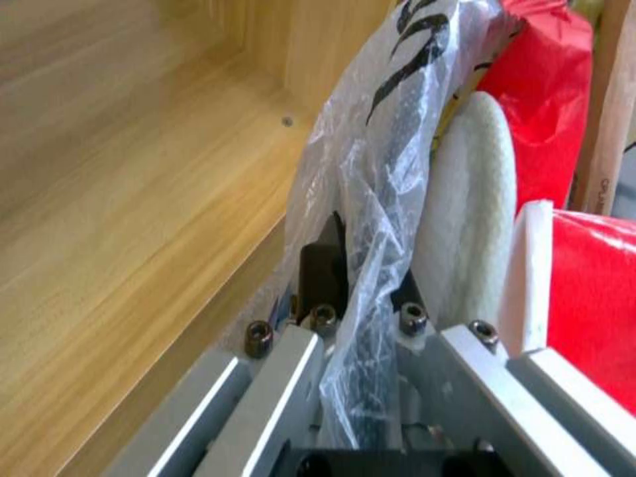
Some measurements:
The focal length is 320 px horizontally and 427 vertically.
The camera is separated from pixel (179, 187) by 0.335 m.
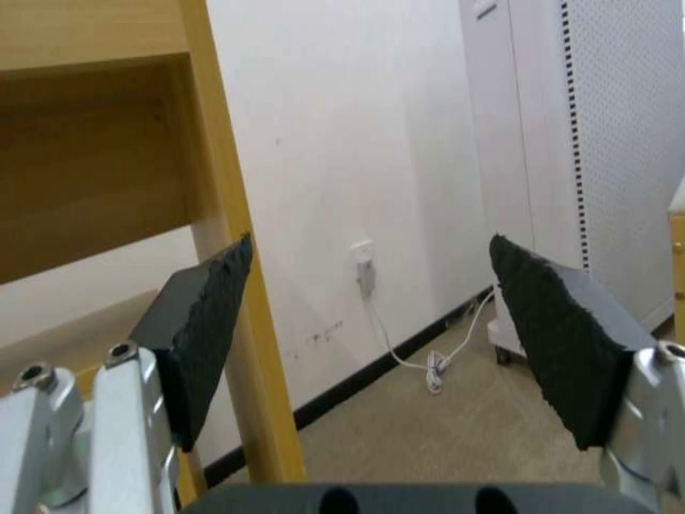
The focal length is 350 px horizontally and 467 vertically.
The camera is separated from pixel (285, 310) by 1.127 m.
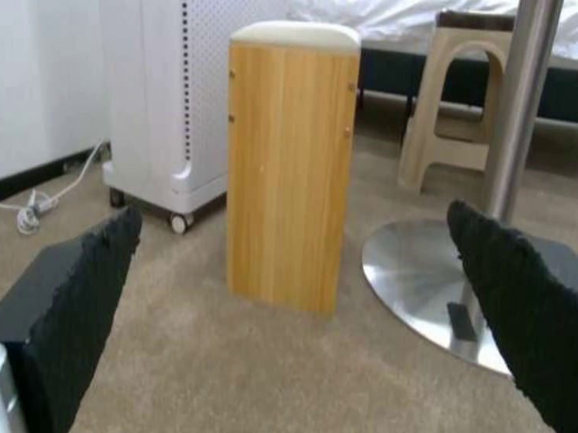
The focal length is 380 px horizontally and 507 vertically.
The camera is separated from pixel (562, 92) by 1.687 m.
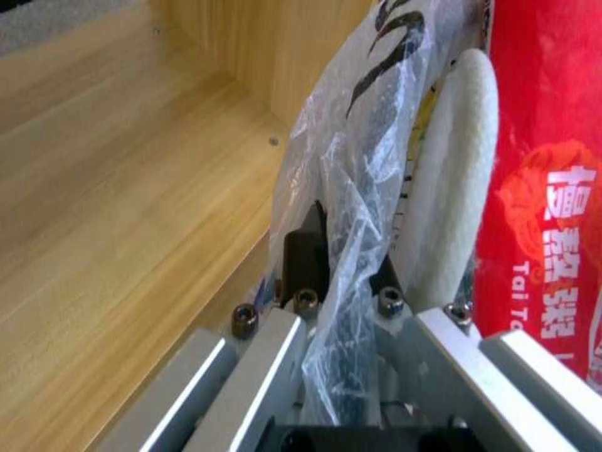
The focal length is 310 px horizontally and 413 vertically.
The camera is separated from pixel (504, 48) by 0.111 m.
